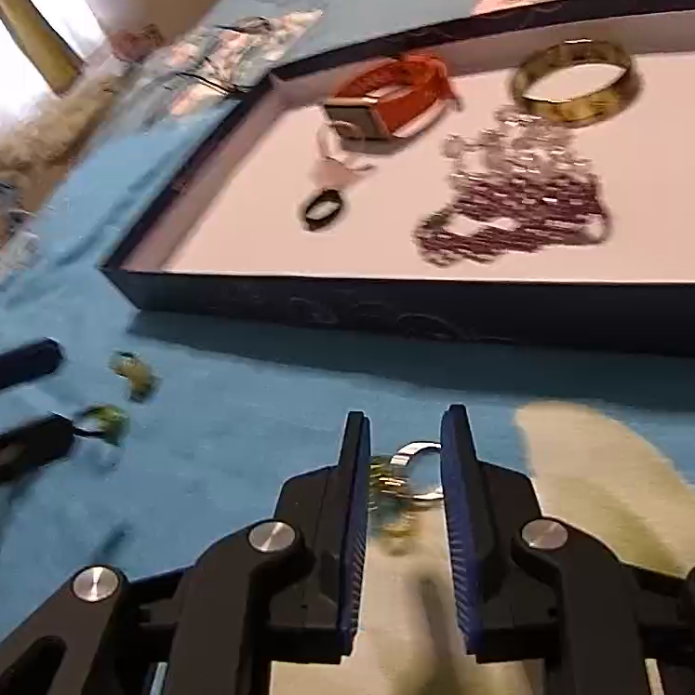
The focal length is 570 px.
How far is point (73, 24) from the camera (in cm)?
223.9
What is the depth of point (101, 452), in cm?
22.4
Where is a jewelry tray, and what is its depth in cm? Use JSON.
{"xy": [676, 297], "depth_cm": 12.6}
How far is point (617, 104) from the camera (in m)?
0.226
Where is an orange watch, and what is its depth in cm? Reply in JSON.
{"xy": [356, 104], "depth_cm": 27.5}
